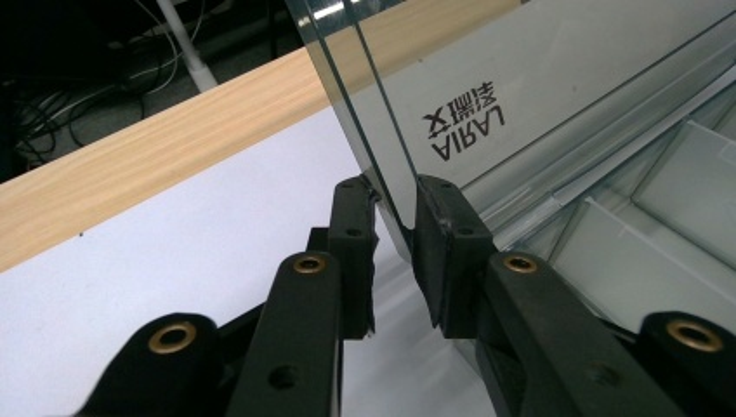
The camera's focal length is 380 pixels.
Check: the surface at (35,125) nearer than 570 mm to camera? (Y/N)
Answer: N.
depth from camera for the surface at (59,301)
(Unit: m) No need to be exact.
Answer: 0.15 m.
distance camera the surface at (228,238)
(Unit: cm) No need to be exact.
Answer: 16 cm.
